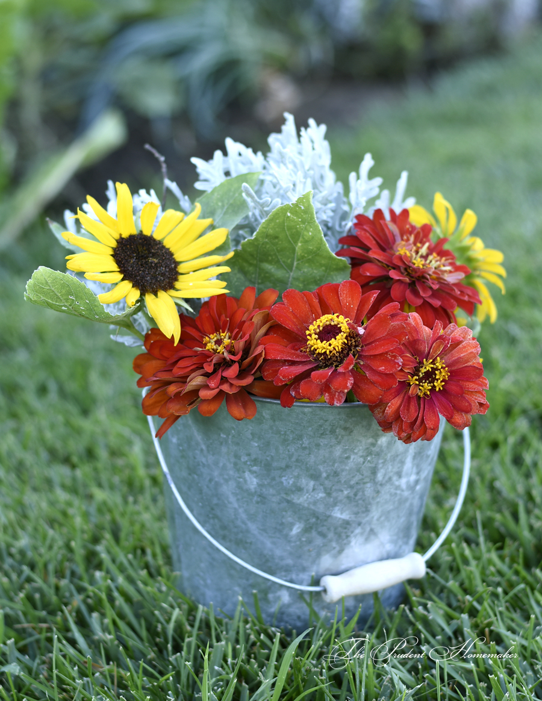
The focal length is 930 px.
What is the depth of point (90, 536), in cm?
75.2
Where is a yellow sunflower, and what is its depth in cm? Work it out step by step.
Position in the image: (149, 256)
Edge pixels: (65, 231), (225, 283)
Size in pixels = √((225 - 65)² + (283 - 231)²) = 168 px
Actual size ≈ 10.2 cm
Depth = focal length × actual size / size in pixels = 930 × 10.2 / 168 = 56.5 cm
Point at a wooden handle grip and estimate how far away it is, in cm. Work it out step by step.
Position in the image: (373, 577)
Edge pixels: (323, 591), (425, 563)
Size in pixels = √((425 - 323)² + (591 - 563)²) = 106 px
Actual size ≈ 7.1 cm
Depth = focal length × actual size / size in pixels = 930 × 7.1 / 106 = 62.3 cm
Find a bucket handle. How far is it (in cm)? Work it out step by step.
Position in the image: (348, 578)
Edge pixels: (185, 514), (429, 556)
Size in pixels = √((429 - 185)² + (556 - 514)²) = 248 px
Actual size ≈ 16.5 cm
Depth = focal length × actual size / size in pixels = 930 × 16.5 / 248 = 61.9 cm
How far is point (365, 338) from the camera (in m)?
0.543
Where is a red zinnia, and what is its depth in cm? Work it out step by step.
Position in the image: (207, 359)
Edge pixels: (146, 414), (277, 295)
Size in pixels = √((277 - 146)² + (414 - 295)²) = 177 px
Actual size ≈ 10.7 cm
Depth = focal length × actual size / size in pixels = 930 × 10.7 / 177 = 56.2 cm
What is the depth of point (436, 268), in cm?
59.7
